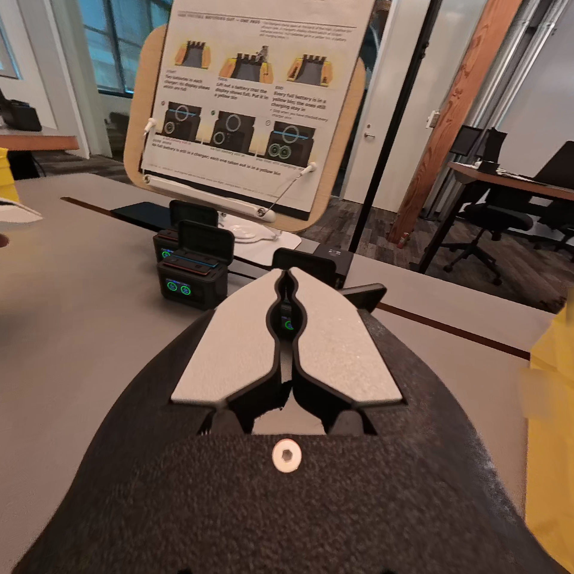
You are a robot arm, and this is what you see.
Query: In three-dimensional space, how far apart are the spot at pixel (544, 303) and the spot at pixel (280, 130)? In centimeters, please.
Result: about 270.6 centimeters
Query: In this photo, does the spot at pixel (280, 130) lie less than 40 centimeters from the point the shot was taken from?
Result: yes
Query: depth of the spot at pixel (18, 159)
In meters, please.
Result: about 0.623 meters
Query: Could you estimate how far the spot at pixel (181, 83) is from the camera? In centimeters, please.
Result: about 35.2 centimeters
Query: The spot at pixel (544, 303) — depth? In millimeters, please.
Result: about 1974 millimeters
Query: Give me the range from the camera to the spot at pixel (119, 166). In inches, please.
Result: about 130.4 inches
